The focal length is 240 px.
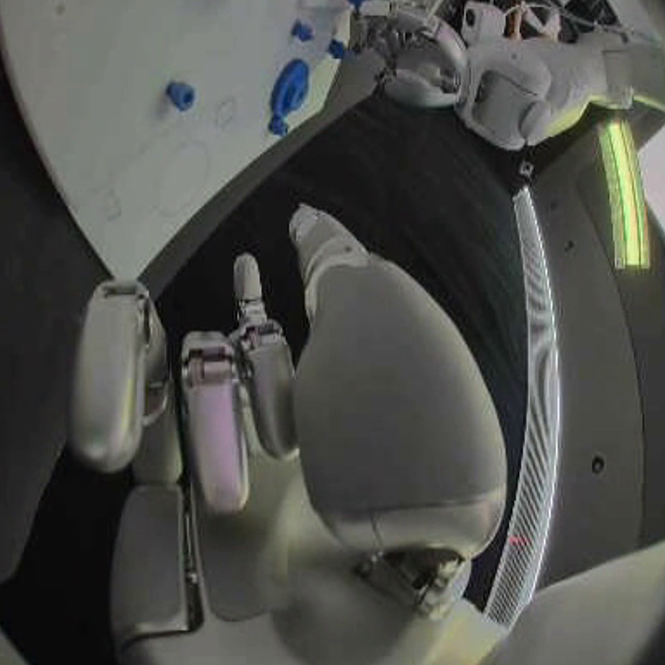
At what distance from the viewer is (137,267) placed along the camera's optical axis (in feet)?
0.547

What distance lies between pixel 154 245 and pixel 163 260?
0.052 metres

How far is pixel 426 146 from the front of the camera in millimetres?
1201

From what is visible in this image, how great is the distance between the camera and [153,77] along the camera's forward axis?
72mm

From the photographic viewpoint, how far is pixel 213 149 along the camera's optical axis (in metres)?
0.180

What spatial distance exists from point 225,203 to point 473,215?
148.0cm

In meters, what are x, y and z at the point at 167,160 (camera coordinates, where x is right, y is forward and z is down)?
(-0.128, 0.132, -0.107)

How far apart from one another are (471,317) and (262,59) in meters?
1.138

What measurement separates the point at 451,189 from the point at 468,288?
52.1 cm

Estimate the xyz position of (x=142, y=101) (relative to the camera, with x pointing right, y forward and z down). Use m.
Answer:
(-0.105, 0.076, -0.104)

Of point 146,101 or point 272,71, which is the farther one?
point 272,71

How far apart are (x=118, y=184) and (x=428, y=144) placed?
1602 mm

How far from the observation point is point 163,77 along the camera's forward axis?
0.259ft

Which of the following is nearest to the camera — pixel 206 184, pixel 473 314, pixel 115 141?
pixel 115 141

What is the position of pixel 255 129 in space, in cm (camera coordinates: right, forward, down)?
(-8.6, 21.9, -18.9)

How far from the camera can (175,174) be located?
15.2 cm

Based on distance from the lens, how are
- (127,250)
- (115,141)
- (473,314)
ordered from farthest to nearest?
(473,314)
(127,250)
(115,141)

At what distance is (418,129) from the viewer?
3.990ft

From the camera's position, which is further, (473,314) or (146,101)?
(473,314)

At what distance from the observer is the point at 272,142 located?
0.278 m

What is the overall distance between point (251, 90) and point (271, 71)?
0.092 ft

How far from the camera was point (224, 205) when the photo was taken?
0.944 ft

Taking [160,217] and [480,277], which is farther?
[480,277]
